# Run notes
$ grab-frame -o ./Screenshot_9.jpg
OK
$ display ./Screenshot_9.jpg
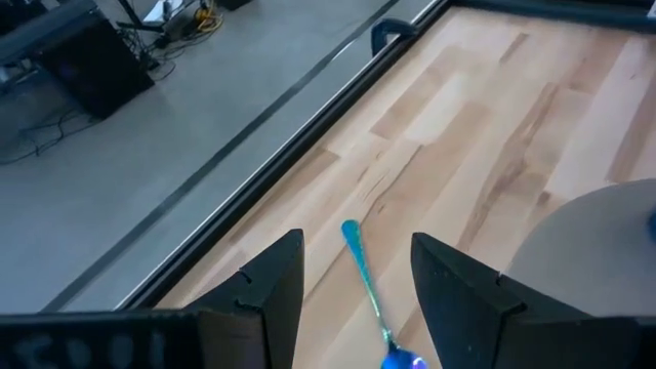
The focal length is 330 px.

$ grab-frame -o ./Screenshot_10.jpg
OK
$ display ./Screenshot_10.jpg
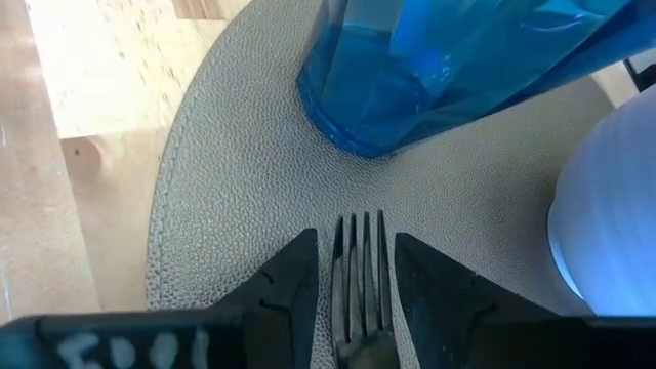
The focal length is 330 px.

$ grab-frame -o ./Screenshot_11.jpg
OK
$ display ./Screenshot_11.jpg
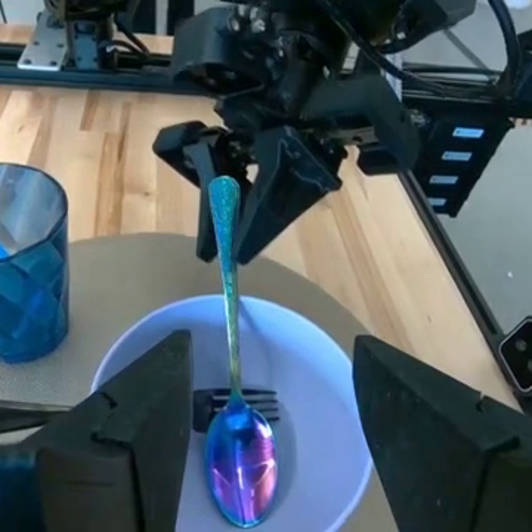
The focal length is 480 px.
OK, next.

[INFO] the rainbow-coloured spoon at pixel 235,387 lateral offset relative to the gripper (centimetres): left: 1.1
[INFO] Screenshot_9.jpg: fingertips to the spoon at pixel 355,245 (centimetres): 24.8
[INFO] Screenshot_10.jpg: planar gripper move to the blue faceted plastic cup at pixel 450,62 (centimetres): right: 2.2, up: 5.7
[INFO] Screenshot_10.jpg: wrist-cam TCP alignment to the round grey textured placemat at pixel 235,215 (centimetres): left: 4.3, up: 0.7
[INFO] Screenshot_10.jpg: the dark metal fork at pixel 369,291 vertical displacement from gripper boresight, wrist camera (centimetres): down: 2.4
